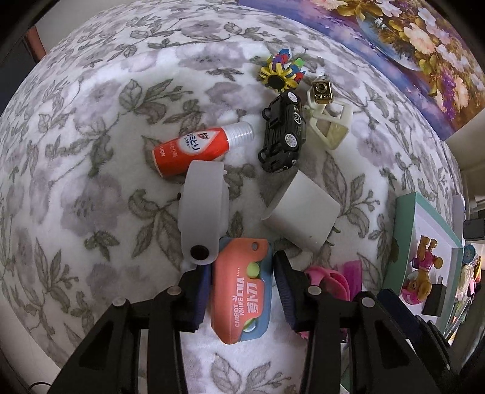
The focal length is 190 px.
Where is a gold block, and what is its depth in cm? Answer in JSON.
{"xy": [322, 89], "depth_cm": 11.6}
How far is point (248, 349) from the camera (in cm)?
11.5
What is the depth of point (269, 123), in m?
0.135
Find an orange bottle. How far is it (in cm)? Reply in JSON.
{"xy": [194, 148], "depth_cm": 11.5}
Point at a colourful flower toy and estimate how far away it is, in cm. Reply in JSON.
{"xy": [279, 71], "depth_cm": 13.0}
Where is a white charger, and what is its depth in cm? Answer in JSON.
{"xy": [300, 212], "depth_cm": 11.2}
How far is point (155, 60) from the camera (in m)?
0.140
